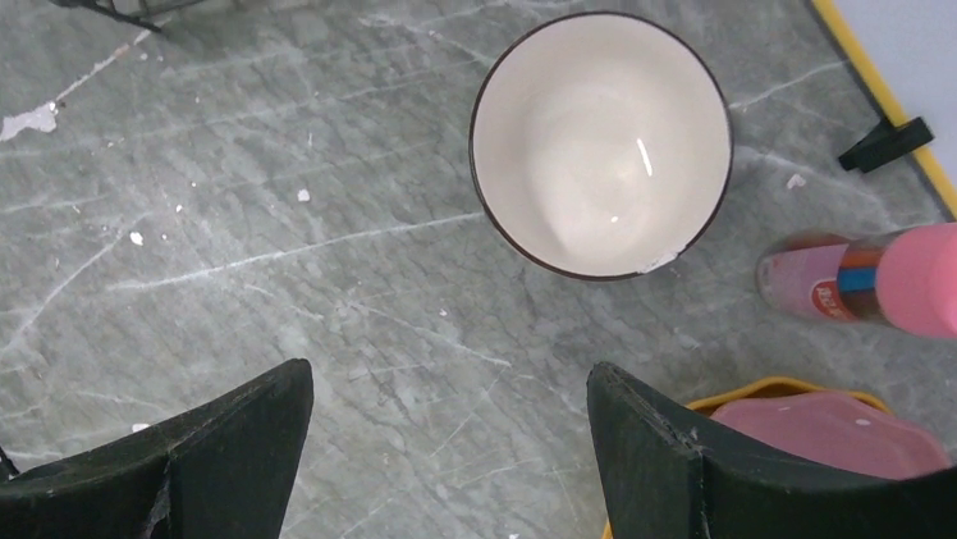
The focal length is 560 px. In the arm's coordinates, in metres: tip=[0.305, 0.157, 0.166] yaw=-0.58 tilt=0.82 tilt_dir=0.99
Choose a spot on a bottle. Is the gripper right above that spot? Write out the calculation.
Bottle: at (914, 278)
Going straight down, the gripper lands at: (462, 324)
Offset right in the image: about 0.161 m
Offset up in the image: about 0.026 m
Image right, in the arm's axes = (cos(yaw), sin(yaw)) = (cos(-0.58), sin(-0.58)) = (0.836, -0.548)
Image up, in the arm's axes = (-sin(yaw), cos(yaw)) = (0.548, 0.836)
Move = offset right * image right + offset up * image up = 0.161 * (0.836, -0.548) + 0.026 * (0.548, 0.836) = (0.149, -0.066) m
Goal = tip + move = (0.305, 0.157) + (0.149, -0.066) = (0.454, 0.091) m
Distance to move = sqrt(0.149^2 + (-0.066)^2) = 0.163 m
Lined up (within 0.02 m)? 0.163 >= 0.02, so no
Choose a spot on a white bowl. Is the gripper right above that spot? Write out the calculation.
White bowl: at (601, 133)
Going straight down, the gripper lands at: (462, 324)
Offset right in the image: about 0.073 m
Offset up in the image: about 0.100 m
Image right, in the arm's axes = (cos(yaw), sin(yaw)) = (cos(-0.58), sin(-0.58)) = (0.836, -0.548)
Image up, in the arm's axes = (-sin(yaw), cos(yaw)) = (0.548, 0.836)
Move = offset right * image right + offset up * image up = 0.073 * (0.836, -0.548) + 0.100 * (0.548, 0.836) = (0.116, 0.044) m
Goal = tip + move = (0.305, 0.157) + (0.116, 0.044) = (0.421, 0.201) m
Distance to move = sqrt(0.116^2 + 0.044^2) = 0.124 m
Lined up (within 0.02 m)? 0.124 >= 0.02, so no
